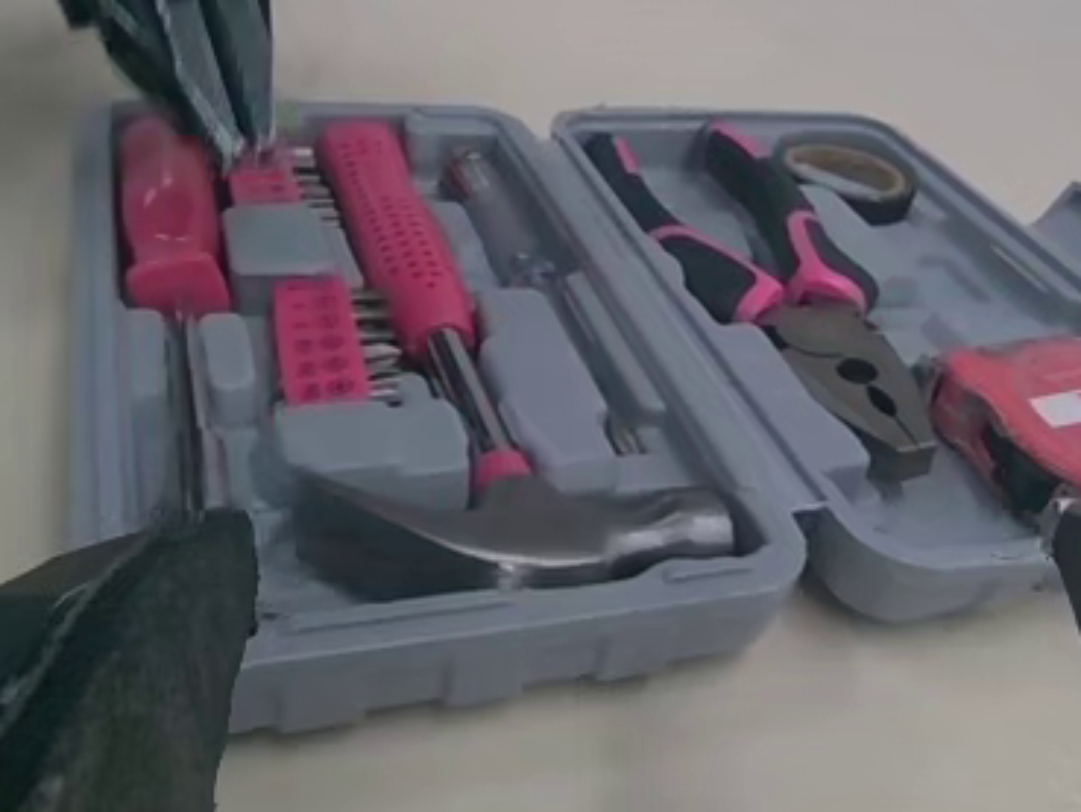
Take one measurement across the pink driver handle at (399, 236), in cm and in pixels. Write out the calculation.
Actual size ≈ 2.1 cm
Endpoints: (359, 253), (438, 221)
Apparent size = √((438 − 359)² + (253 − 221)²) = 85 px
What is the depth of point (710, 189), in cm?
33.6
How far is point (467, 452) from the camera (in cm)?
21.5
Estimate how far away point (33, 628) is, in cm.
6.8
